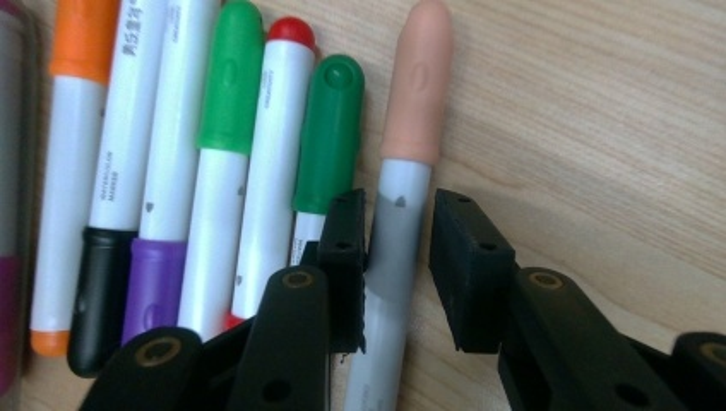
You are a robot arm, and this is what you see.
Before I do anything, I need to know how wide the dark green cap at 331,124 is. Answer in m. 0.017 metres.
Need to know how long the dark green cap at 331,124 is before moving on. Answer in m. 0.046 metres.
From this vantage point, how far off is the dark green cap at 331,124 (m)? 0.106 metres.
